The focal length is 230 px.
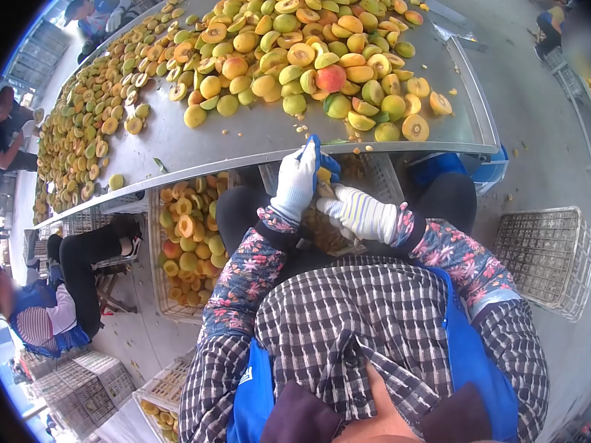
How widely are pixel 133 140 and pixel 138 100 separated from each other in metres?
0.170

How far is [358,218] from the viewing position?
310 millimetres

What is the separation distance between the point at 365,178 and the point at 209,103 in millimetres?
629

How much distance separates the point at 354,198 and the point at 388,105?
28.1cm

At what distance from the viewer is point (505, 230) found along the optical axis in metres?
0.709

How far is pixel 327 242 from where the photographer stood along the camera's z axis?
0.824 m

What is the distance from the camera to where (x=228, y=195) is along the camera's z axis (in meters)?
0.441

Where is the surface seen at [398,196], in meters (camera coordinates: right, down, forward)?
(0.288, -0.071, 0.588)

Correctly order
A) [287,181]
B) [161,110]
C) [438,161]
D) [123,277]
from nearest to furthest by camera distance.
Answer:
[287,181] < [161,110] < [438,161] < [123,277]

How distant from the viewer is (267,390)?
0.165m

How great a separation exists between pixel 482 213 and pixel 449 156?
496 mm

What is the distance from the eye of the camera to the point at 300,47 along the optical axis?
425mm

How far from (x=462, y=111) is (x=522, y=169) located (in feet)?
2.755

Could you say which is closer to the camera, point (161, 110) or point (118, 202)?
point (161, 110)

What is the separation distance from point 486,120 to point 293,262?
615 mm

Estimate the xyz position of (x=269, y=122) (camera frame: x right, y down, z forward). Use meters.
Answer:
(-0.066, -0.239, 0.509)

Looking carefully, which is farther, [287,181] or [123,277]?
[123,277]

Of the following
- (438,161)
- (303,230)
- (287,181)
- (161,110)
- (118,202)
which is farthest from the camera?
(118,202)

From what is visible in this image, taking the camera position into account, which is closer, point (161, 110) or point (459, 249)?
point (459, 249)

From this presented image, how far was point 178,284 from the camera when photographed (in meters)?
0.767

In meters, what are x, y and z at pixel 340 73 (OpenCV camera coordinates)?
(0.090, -0.315, 0.400)

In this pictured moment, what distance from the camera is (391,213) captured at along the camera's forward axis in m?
0.302

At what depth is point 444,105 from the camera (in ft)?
1.380
